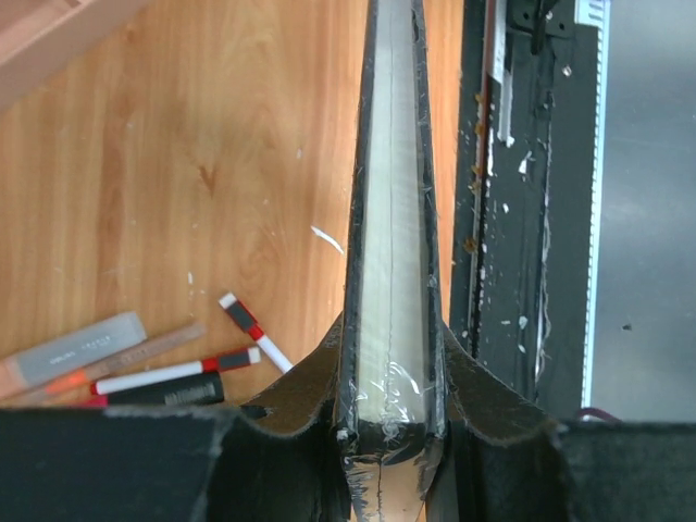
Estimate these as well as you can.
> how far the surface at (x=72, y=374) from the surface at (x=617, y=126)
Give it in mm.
Measured point to point, the surface at (x=72, y=374) and the surface at (x=617, y=126) are 519 mm apart.
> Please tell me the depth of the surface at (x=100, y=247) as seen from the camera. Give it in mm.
The distance between the lens and the surface at (x=100, y=247) is 346 mm.
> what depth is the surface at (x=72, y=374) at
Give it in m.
The surface at (x=72, y=374) is at a depth of 0.333 m.
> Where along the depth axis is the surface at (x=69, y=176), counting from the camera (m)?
The surface at (x=69, y=176) appears at a camera distance of 0.342 m.
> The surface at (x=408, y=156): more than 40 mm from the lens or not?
Yep
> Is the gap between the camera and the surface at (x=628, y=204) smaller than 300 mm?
Nope
